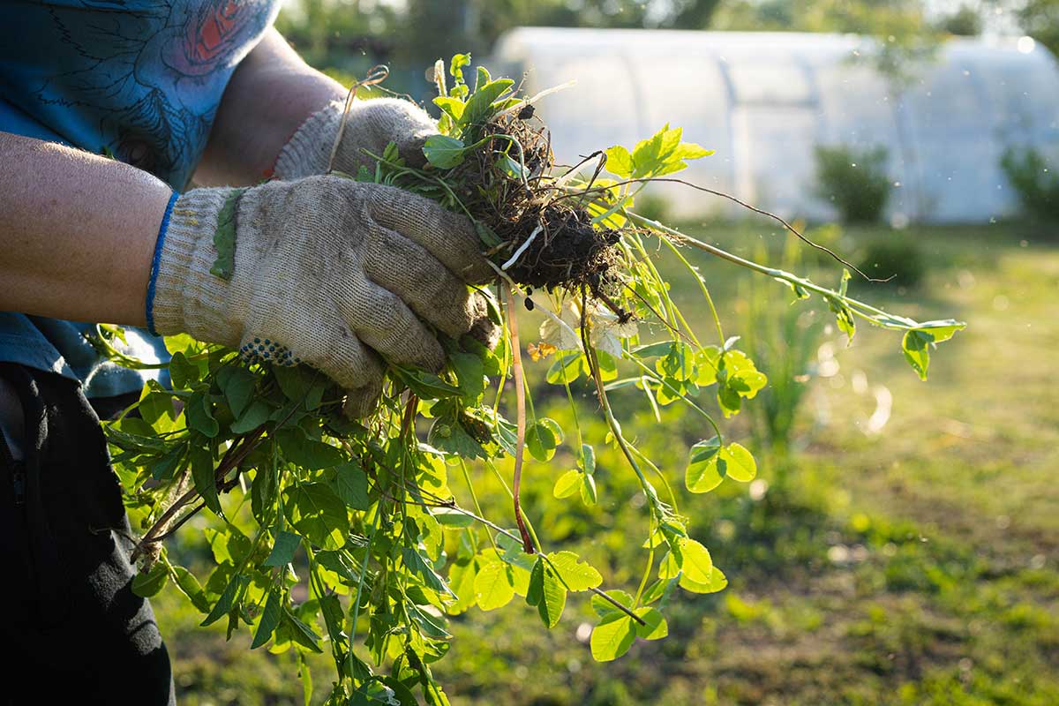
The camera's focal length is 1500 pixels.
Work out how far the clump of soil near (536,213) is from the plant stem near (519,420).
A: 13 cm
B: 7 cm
A
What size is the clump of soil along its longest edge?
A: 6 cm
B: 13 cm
B
